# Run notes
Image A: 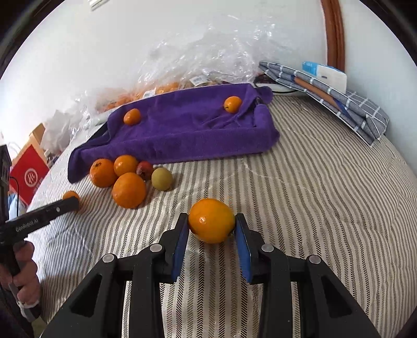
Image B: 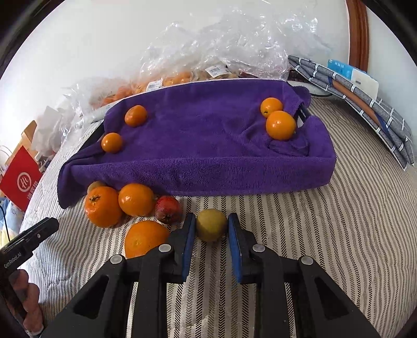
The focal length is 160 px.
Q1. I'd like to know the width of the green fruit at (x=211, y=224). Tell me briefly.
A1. Best guess: 21 mm.

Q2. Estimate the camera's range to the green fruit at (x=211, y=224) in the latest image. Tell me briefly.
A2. About 105 mm.

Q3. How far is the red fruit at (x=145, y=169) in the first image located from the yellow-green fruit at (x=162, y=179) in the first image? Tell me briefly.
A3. Straight line: 33 mm.

